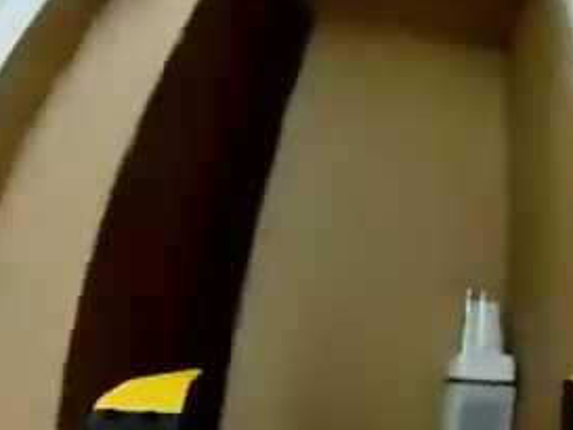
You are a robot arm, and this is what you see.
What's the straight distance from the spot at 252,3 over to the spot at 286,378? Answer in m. Close to 0.181 meters.
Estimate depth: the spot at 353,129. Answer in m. Its depth is about 0.237 meters.
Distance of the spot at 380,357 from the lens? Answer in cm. It's about 19.1 centimeters away.
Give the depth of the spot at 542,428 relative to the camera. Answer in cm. It's about 12.2 centimeters away.
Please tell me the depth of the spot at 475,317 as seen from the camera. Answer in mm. Its depth is about 172 millimeters.
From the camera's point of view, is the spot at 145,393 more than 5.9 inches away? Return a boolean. False
